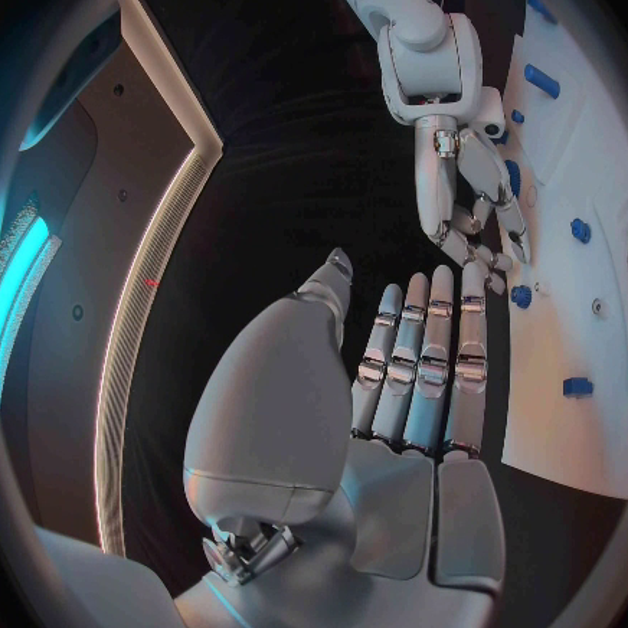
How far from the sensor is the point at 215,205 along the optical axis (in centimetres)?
108.5

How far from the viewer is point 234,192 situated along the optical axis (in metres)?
1.046

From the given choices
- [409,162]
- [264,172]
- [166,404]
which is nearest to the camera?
[409,162]

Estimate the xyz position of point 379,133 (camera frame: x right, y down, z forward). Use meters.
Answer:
(0.304, -0.716, 0.774)

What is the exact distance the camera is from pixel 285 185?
887 millimetres

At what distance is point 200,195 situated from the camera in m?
1.215

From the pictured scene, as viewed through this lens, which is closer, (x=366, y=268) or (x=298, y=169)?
(x=366, y=268)

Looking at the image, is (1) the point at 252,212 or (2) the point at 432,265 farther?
(1) the point at 252,212

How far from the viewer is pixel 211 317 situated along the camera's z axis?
828mm

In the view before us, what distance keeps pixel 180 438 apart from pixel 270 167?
1211mm

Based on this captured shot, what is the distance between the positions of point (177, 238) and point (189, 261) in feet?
0.969

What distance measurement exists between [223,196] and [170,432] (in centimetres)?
110.6

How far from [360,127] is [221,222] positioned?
0.853 meters

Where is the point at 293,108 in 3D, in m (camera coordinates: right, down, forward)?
(-0.157, -1.059, 1.006)

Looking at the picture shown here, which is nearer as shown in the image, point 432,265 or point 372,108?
point 432,265

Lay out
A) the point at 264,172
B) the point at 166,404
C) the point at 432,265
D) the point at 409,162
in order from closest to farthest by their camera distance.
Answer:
1. the point at 432,265
2. the point at 409,162
3. the point at 166,404
4. the point at 264,172

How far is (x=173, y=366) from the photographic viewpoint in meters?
0.853

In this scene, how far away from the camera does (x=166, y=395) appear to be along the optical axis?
0.832 metres

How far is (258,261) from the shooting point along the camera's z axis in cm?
80.6

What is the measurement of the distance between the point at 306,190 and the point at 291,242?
229mm

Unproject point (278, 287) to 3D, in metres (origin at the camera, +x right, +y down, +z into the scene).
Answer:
(-0.133, -0.081, 0.733)

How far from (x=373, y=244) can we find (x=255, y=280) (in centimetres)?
47.3

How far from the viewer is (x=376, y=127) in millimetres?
791
